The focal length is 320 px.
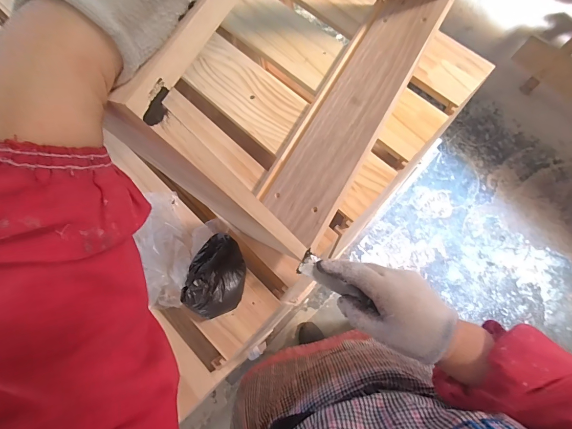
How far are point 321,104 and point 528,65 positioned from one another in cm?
162.5

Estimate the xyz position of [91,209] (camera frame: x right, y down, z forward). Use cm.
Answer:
(-9.0, -0.2, 14.8)

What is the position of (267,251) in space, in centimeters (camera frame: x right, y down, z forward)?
(-2.4, 4.9, 41.9)

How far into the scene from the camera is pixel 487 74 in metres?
0.493

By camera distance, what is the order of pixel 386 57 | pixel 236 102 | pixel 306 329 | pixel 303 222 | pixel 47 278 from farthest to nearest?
pixel 306 329, pixel 236 102, pixel 386 57, pixel 303 222, pixel 47 278

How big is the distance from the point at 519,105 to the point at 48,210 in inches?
80.43

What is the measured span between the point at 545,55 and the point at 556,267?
94.8cm

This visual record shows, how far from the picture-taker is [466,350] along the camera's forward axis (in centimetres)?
30.3

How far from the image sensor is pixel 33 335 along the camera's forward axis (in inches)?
5.70

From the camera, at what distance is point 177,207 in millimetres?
432

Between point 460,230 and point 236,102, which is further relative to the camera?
point 460,230

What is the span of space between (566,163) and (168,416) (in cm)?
202.0

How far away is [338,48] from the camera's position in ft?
1.663

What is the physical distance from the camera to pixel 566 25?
1.856 metres

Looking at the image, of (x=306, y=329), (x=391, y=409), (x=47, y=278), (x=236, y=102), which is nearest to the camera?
(x=47, y=278)

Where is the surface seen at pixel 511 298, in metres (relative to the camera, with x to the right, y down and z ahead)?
(0.958, 0.358, 1.354)

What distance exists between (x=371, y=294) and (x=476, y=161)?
1.498m

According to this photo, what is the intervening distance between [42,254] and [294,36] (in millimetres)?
511

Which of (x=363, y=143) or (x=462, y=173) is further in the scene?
(x=462, y=173)

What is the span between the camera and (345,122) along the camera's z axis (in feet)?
1.386

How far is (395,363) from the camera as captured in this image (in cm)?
41.5

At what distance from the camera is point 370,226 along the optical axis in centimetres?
125.4

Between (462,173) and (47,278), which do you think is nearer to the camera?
(47,278)
